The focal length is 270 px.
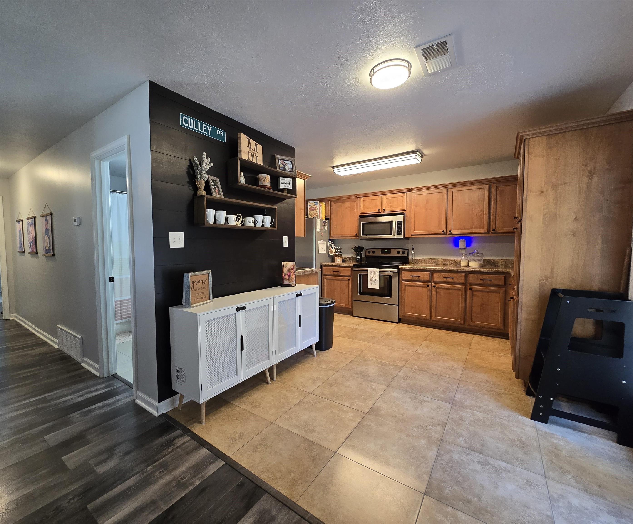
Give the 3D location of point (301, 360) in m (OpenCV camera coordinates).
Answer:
(-0.17, 1.14, 3.13)

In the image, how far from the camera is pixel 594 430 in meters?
1.96

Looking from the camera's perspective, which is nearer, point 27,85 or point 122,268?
point 27,85

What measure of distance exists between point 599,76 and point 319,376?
3334mm

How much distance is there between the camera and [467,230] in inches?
168

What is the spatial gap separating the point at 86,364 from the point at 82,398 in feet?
2.44

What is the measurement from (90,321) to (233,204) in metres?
1.98

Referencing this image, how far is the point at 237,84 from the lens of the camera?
2.08 meters

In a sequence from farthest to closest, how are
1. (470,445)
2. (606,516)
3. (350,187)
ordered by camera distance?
1. (350,187)
2. (470,445)
3. (606,516)

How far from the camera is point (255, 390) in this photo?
2.50 metres

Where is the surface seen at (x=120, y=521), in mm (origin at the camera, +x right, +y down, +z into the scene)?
(-937, 1241, 1301)

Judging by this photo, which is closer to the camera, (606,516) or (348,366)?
(606,516)

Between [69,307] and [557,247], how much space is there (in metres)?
5.08

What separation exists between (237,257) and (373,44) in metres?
2.03

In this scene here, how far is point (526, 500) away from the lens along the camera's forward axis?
1.40 m

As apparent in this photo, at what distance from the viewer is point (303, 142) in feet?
10.9

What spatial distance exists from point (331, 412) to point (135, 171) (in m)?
2.45

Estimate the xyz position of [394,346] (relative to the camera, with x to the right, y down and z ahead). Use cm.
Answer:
(102, 111, 356)

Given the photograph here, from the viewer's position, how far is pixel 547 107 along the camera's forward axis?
8.04ft

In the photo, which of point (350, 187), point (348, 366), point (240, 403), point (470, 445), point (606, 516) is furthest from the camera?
point (350, 187)

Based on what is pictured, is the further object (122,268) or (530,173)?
(122,268)

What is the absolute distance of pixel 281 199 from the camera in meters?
3.25

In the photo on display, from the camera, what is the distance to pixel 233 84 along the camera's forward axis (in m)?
2.08
